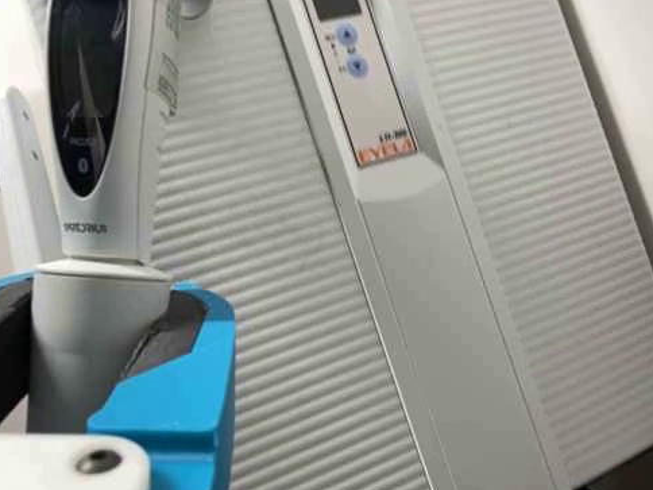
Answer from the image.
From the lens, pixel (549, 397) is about 35.6 centimeters away.
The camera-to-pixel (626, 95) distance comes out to 39.6 centimeters.
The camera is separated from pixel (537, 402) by 35.3 centimeters.
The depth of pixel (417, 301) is 33.8 centimeters.
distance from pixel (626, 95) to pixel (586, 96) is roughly 2.5 centimeters
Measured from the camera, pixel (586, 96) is 39.7 centimeters away.
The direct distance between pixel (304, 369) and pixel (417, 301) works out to 7.6 centimeters.
